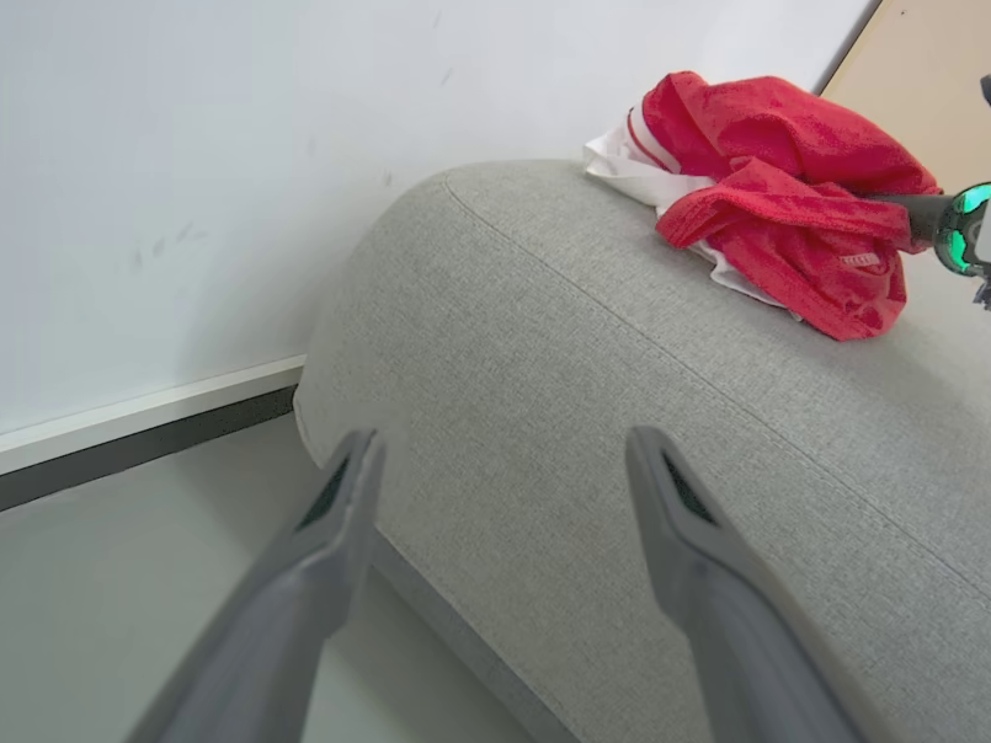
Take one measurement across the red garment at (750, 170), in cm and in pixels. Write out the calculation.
True span ≈ 18.4 cm
Edges: (642, 107), (899, 257)
Span in pixels = √((899 − 642)² + (257 − 107)²) = 298 px
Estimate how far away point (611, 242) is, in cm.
35.0
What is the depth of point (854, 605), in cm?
26.4
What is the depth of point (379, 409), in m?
0.388
